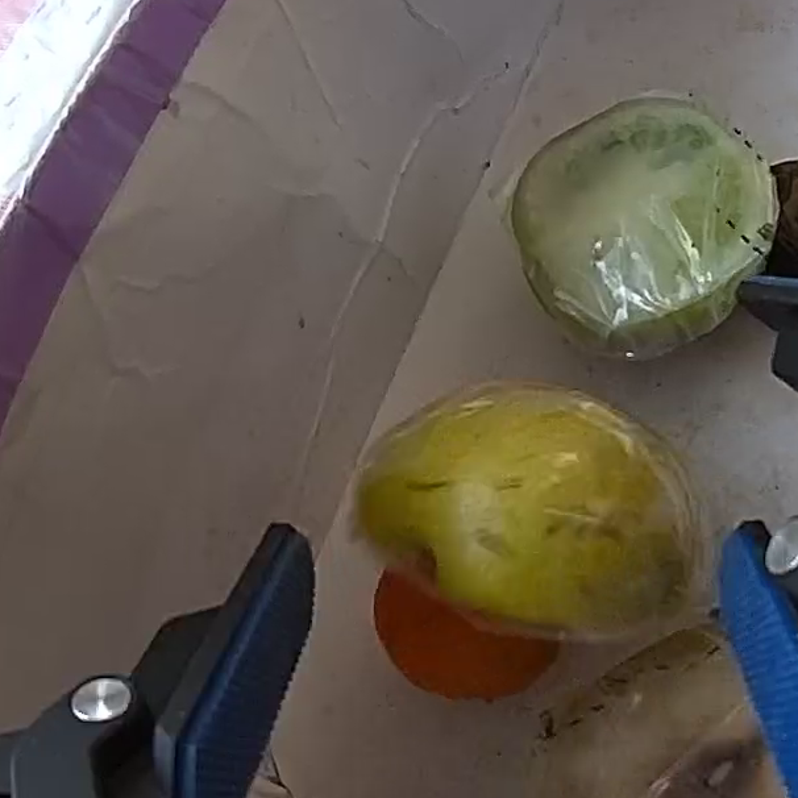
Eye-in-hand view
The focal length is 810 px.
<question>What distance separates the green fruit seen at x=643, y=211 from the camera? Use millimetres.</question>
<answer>About 169 millimetres from the camera.</answer>
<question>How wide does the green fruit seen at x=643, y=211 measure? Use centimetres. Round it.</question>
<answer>Something like 6 centimetres.</answer>
